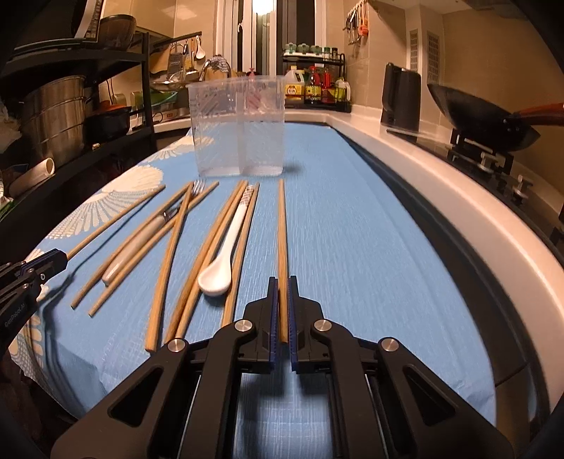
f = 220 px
Work out how far the blue tablecloth seen at (352, 247) is from the white spoon seen at (222, 261).
113 millimetres
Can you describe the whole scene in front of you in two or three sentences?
I'm in a kitchen, facing a table covered with a blue cloth where several wooden sticks, a white spoon and a fork are laid out in front of a clear plastic container. My dark gripper is in the foreground, closed around a wooden stick. Around the table are a stove with a wok, a dark shelf holding pots, and bottles and hanging utensils in the background.
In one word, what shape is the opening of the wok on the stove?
Round
Which of the white spoon seen at (222, 261) or point (229, 346) is the shorter distance from the camera?
That's point (229, 346).
Along the viewing direction, how far away is point (372, 175)?
The camera is 345 millimetres from point (372, 175).
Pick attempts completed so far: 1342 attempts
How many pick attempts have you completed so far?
1342 attempts
depth of the blue tablecloth seen at (352, 247)
It's roughly 188 millimetres from the lens.
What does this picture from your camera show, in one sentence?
It shows a robot gripper at a kitchen table with chopstick-like wooden sticks and other utensils spread on a blue cloth.
